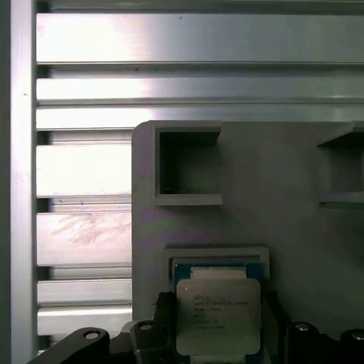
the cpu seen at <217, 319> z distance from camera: 14.7 cm
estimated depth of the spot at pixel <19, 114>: 18.3 cm
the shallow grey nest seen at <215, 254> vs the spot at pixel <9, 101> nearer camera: The shallow grey nest seen at <215, 254>
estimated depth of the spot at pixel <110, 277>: 17.8 cm
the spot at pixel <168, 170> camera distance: 16.6 cm
